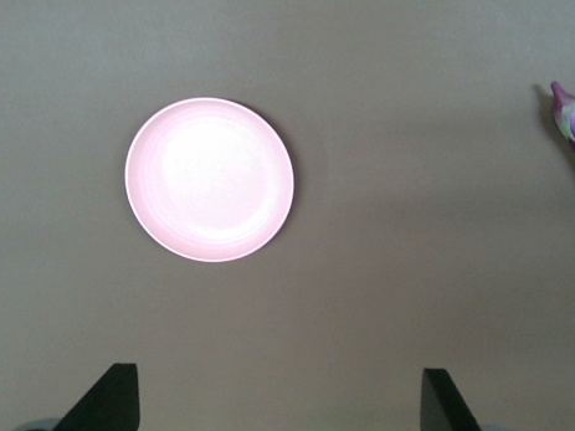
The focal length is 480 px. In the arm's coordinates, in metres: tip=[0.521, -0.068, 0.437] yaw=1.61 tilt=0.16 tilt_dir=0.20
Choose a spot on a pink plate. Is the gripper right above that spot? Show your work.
Pink plate: at (209, 170)
Spot straight below the gripper: (292, 181)
Gap right in the image ~ -0.101 m
Gap up in the image ~ 0.013 m
Image right, in the arm's axes = (cos(yaw), sin(yaw)) = (cos(1.61), sin(1.61)) = (-0.039, 0.999)
Image up, in the arm's axes = (-sin(yaw), cos(yaw)) = (-0.999, -0.039)
Move = gap right * image right + gap up * image up = -0.101 * (-0.039, 0.999) + 0.013 * (-0.999, -0.039) = (-0.009, -0.101) m
Target = tip + move = (0.521, -0.068) + (-0.009, -0.101) = (0.512, -0.169) m
Distance to move = sqrt((-0.009)**2 + (-0.101)**2) = 0.101 m
Lined up (within 0.02 m)? 0.101 >= 0.02, so no
